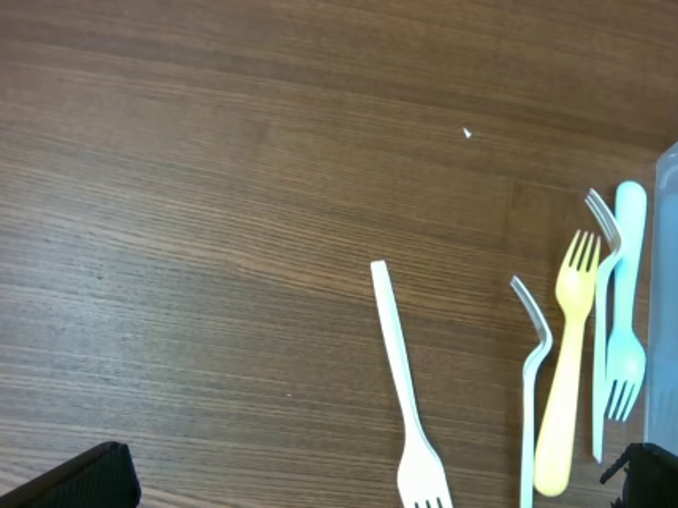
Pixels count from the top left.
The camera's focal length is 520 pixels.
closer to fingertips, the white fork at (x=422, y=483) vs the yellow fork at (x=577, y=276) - the white fork
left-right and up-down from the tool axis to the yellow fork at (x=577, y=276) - right 123 mm, then down 64 mm
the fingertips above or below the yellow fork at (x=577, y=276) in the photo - below
